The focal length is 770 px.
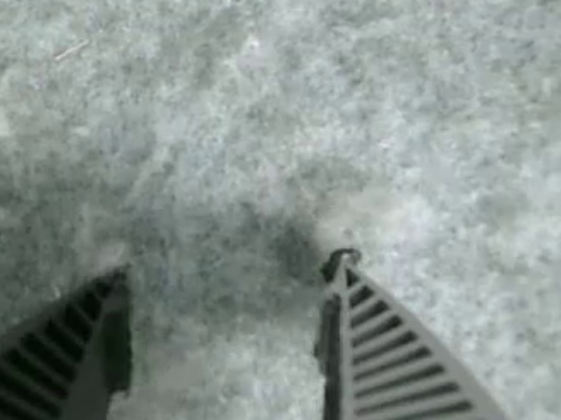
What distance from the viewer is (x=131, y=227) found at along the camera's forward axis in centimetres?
13.0

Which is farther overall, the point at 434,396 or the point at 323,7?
the point at 323,7

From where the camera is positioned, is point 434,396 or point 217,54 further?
point 217,54

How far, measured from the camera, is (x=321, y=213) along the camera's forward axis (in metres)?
0.13

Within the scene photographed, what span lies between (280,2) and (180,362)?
0.207 ft

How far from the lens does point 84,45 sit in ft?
0.42

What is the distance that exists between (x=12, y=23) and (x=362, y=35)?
6.0 cm

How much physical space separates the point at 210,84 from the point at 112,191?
0.03 meters

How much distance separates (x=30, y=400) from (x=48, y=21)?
0.213 feet

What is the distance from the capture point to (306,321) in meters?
0.13

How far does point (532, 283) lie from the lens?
13.4 centimetres

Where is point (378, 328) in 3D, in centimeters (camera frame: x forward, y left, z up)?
(10.9, -1.3, -1.6)

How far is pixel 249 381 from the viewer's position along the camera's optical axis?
132 mm

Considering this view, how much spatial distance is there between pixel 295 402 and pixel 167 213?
0.124ft

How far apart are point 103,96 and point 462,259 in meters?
0.07

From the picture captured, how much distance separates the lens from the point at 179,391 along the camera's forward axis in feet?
0.43

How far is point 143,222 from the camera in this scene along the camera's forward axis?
5.13 inches

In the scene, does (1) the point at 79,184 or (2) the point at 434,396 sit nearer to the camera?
(2) the point at 434,396

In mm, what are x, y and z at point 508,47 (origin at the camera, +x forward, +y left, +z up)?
(133, -37, 27)

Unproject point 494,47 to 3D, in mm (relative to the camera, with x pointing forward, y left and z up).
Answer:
(133, -35, 27)

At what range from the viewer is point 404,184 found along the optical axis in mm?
132
